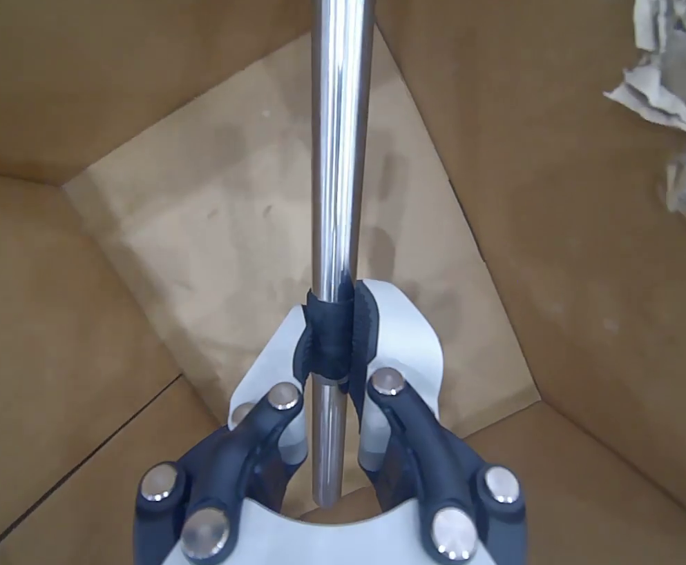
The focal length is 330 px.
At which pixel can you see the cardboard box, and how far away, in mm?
(535,134), 116 mm

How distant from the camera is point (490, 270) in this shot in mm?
211

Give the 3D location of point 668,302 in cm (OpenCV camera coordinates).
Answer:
(9.7, 0.6, 9.4)

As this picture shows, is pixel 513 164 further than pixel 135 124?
No

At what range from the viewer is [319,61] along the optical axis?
8.6 cm

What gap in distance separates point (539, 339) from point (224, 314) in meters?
0.196

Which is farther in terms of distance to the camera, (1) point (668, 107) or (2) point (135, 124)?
(2) point (135, 124)

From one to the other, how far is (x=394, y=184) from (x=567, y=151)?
0.375ft

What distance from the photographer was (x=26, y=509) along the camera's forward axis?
0.353 ft

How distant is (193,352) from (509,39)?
232 mm

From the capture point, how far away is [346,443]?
0.753 ft

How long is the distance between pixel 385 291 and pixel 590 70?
0.271 feet

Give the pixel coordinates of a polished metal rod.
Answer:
[338, 99]

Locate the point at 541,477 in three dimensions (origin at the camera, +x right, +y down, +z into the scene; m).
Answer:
(0.114, 0.114, 0.184)

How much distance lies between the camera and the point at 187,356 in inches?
8.74

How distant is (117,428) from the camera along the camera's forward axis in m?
0.160

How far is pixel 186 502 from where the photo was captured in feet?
0.208

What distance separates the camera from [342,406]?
131mm

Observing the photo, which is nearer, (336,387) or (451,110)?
(336,387)
